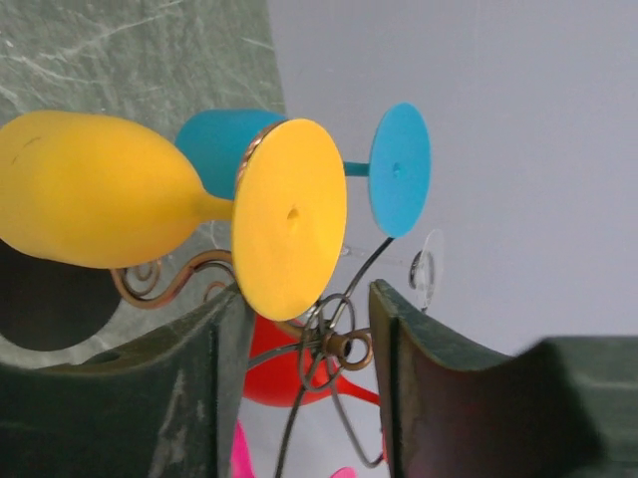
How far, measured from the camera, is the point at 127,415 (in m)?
0.054

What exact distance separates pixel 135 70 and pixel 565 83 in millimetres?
458

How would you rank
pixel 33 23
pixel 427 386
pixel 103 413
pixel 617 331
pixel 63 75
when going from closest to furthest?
1. pixel 103 413
2. pixel 427 386
3. pixel 33 23
4. pixel 63 75
5. pixel 617 331

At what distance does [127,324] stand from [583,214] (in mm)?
552

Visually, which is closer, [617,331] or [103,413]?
[103,413]

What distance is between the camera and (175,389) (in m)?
0.065

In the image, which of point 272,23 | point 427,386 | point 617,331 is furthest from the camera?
point 272,23

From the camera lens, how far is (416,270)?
0.950 ft

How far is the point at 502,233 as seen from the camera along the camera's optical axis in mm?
518

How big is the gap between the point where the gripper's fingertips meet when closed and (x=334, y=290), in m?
0.621

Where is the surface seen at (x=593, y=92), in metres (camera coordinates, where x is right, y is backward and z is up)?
(0.273, -0.396, 0.147)

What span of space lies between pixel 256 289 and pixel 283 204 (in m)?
0.030

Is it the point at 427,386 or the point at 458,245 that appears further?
the point at 458,245

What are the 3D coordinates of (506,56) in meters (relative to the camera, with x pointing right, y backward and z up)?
(0.197, -0.424, 0.197)

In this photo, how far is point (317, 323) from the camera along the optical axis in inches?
8.72

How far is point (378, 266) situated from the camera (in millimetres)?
670

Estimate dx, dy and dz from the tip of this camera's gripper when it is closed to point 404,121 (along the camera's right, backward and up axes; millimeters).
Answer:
(47, -69, 81)

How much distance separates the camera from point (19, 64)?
33.8 centimetres

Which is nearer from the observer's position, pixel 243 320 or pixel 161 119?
pixel 243 320

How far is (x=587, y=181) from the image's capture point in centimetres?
43.5

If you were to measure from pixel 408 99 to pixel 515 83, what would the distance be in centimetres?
13.0

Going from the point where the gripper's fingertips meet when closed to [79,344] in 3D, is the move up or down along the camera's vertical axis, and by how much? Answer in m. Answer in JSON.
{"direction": "down", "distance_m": 0.099}

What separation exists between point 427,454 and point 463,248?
1.700ft

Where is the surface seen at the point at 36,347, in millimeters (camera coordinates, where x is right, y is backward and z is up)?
(-276, -368, -105)

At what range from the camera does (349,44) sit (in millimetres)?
519

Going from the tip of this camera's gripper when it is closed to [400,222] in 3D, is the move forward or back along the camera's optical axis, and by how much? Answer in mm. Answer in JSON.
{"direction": "forward", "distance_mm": 85}

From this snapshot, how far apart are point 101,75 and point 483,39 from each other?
1.338 ft
